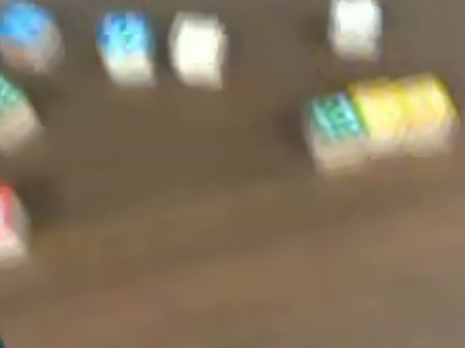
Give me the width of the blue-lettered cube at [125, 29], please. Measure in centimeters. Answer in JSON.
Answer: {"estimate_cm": 3.8}
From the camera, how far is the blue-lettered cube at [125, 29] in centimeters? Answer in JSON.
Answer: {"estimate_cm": 43.7}
